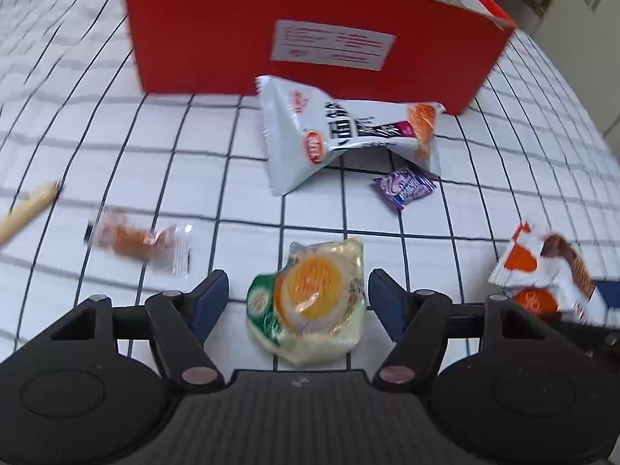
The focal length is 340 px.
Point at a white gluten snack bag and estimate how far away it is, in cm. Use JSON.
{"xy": [348, 130], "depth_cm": 19.2}
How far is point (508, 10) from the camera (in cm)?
206.7
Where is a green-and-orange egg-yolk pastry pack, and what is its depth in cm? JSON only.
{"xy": [310, 303], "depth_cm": 13.4}
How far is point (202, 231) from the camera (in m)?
0.188
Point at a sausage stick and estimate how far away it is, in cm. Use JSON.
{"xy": [15, 222], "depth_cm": 16.0}
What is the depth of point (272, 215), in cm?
20.1
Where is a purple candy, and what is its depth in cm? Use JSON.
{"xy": [404, 186], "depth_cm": 21.3}
